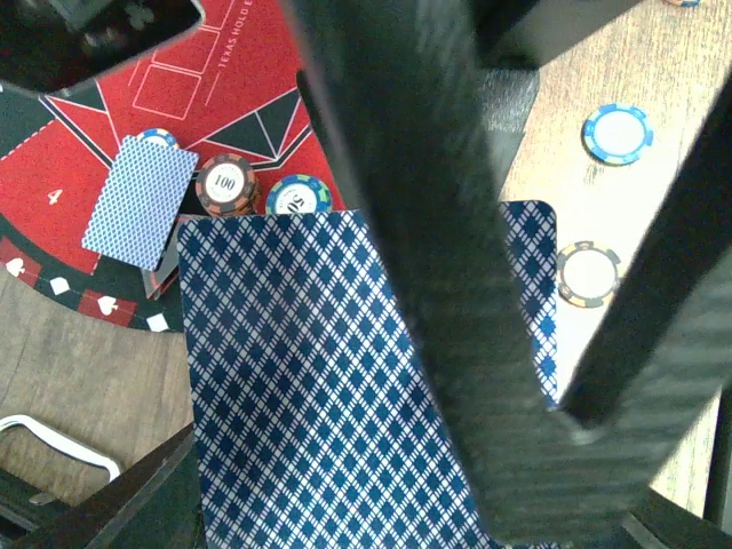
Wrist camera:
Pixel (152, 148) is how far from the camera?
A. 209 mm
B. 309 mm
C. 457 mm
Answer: B.
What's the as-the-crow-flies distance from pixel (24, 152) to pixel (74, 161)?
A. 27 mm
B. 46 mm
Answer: B.
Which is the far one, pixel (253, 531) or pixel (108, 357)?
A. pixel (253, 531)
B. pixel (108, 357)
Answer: B.
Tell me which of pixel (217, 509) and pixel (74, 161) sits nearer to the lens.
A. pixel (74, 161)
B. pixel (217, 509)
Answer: B.
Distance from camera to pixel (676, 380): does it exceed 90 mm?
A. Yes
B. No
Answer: B.
